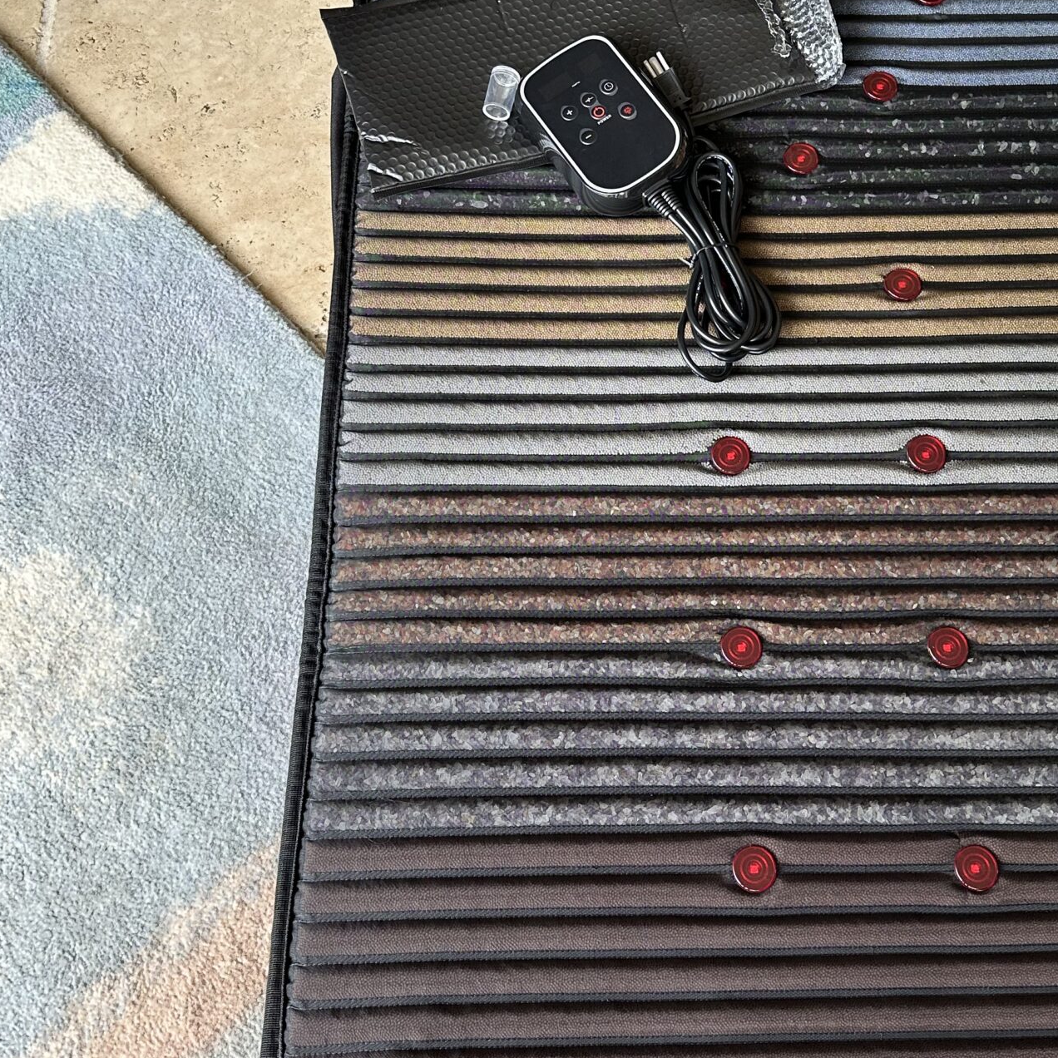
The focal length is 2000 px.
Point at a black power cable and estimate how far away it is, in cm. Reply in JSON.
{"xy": [715, 268], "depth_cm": 169.0}
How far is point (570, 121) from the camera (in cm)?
168.3
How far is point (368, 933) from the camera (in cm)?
151.9
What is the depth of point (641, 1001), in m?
1.50
